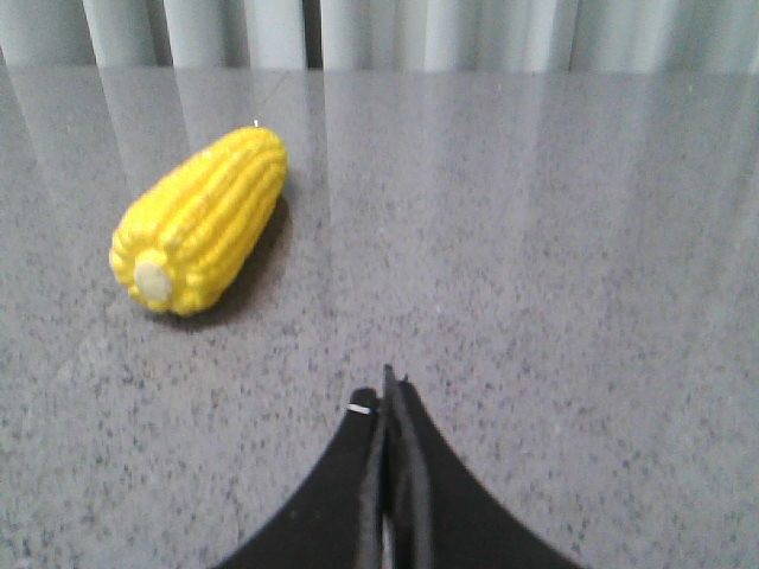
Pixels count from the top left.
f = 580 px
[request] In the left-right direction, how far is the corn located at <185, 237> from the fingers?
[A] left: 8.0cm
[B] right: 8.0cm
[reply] A
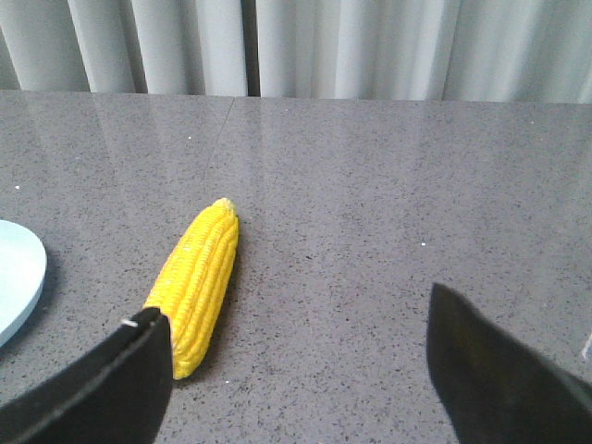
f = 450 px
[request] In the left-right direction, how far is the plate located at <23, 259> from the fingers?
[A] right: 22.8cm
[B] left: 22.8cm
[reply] B
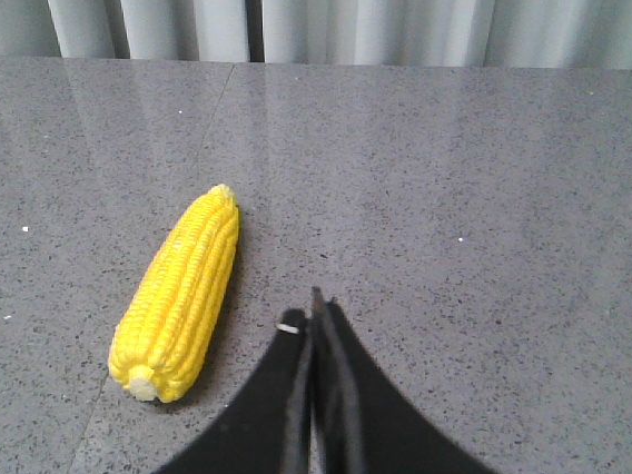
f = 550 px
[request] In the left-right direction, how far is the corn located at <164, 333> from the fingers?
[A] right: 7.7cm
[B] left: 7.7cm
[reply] B
